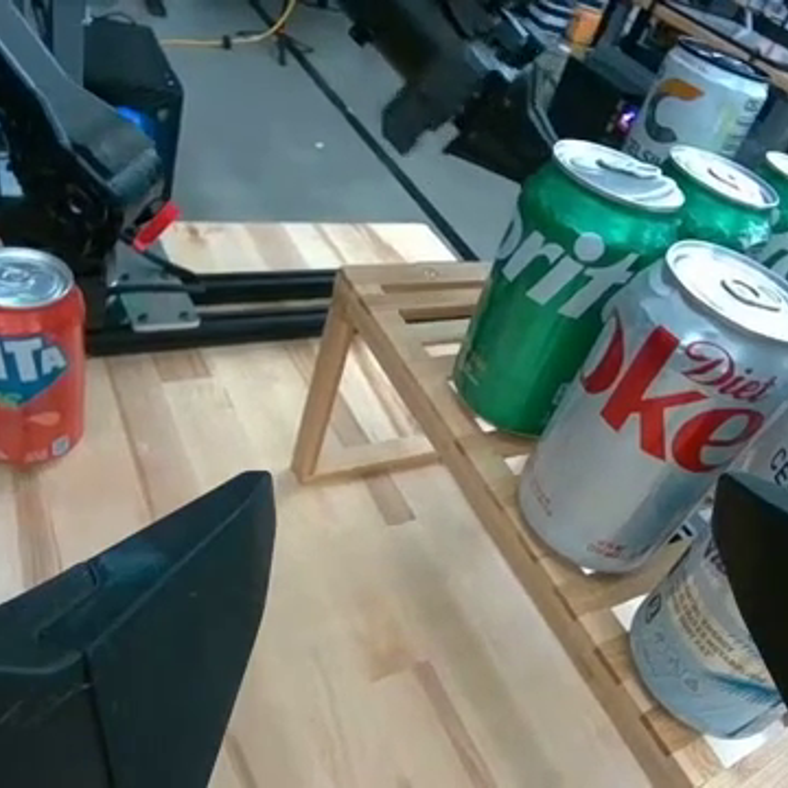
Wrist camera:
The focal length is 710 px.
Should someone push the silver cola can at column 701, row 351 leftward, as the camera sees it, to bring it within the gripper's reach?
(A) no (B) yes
B

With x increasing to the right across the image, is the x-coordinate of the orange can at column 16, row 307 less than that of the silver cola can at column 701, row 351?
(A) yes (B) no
A

